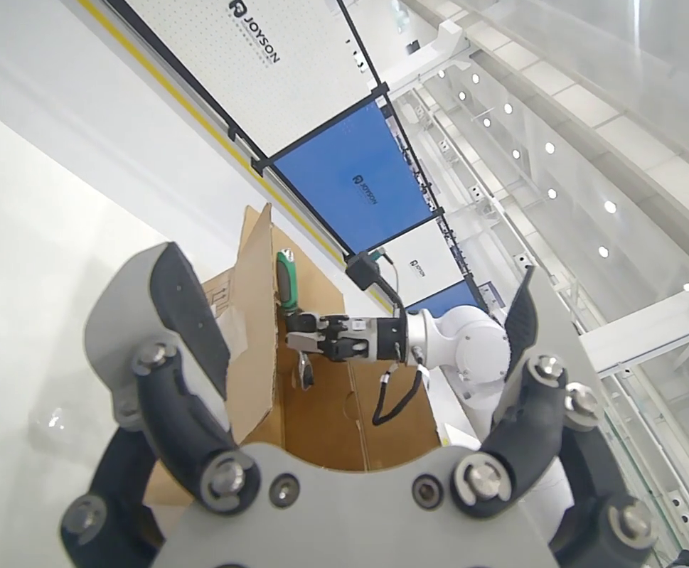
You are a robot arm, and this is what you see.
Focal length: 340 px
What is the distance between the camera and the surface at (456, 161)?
approximately 700.1 centimetres

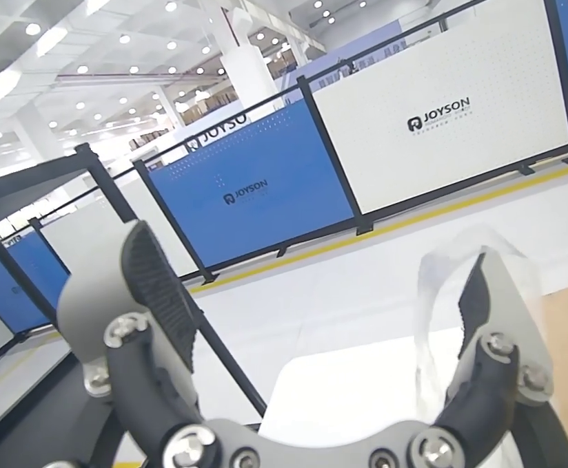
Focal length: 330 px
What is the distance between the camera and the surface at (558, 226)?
approximately 154.1 centimetres

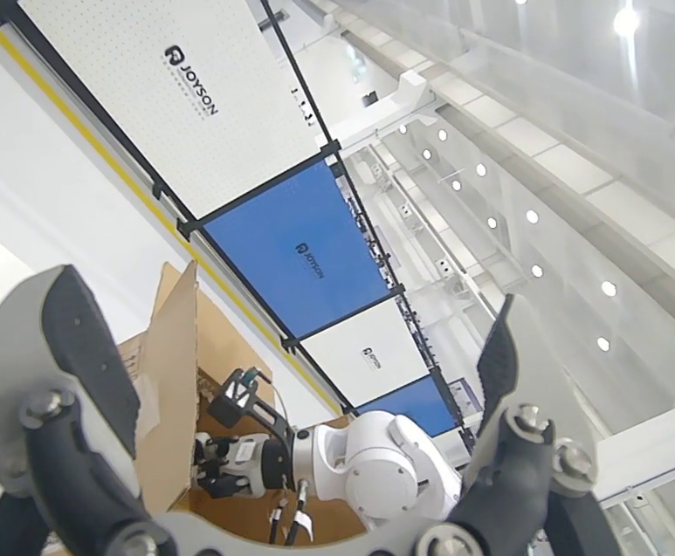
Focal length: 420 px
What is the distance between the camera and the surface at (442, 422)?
approximately 528.1 centimetres

